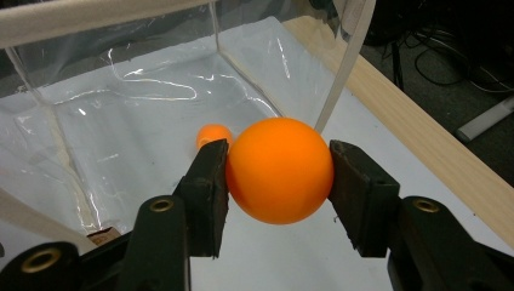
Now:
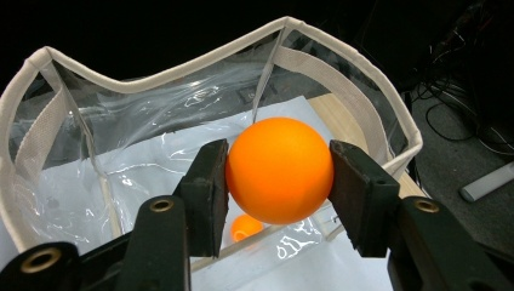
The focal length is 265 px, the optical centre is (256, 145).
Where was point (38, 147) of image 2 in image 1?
out of view
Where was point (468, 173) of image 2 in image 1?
[462, 116]
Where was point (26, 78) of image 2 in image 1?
out of view
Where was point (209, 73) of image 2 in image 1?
out of view
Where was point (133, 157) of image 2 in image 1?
[83, 86]
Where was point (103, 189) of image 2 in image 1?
[49, 120]
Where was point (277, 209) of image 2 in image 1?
moved
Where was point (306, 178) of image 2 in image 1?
moved
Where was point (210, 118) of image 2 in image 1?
[166, 37]
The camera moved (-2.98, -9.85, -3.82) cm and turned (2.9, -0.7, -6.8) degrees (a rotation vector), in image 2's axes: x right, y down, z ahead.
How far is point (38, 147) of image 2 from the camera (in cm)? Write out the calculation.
In image 1: out of view, so can't triangulate
Depth by eye ≈ 19.2 cm
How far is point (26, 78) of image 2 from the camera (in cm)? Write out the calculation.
In image 1: out of view, so can't triangulate
Depth by eye ≈ 17.6 cm
